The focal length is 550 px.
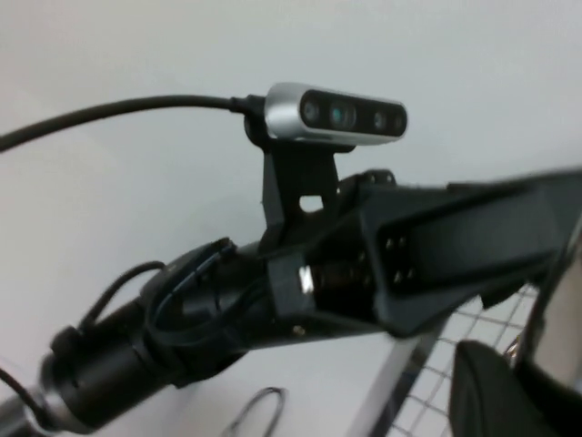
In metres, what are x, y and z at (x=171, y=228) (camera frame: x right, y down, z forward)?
(-0.146, -0.002, 0.679)

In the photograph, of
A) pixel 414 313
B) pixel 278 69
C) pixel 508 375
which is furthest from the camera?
pixel 278 69

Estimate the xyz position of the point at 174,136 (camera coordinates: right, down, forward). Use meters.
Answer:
(-0.142, -0.115, 0.677)

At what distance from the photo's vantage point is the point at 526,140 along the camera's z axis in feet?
1.957

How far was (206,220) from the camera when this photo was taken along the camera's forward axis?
2.277ft

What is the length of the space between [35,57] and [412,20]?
40.9cm

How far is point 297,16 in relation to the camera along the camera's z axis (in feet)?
1.950

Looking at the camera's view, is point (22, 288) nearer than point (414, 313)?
No

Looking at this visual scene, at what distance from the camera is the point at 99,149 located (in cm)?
64.8

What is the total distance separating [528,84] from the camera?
0.559 meters

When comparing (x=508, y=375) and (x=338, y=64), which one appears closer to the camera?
(x=508, y=375)

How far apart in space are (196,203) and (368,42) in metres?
0.278

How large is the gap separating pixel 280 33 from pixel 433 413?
45.8 centimetres

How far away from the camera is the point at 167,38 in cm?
61.9

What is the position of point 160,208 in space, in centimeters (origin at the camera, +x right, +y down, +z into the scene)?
(-15.8, -2.5, 67.4)

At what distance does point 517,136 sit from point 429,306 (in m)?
0.485

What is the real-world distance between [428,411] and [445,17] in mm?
432

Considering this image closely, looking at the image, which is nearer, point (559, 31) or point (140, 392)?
point (140, 392)

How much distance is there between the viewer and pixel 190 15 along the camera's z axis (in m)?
0.605

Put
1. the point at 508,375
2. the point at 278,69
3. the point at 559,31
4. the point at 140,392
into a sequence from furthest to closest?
the point at 278,69 > the point at 559,31 > the point at 140,392 > the point at 508,375

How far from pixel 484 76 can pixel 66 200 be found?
1.568ft

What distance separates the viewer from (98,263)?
649 mm

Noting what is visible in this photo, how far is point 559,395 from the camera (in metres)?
0.102
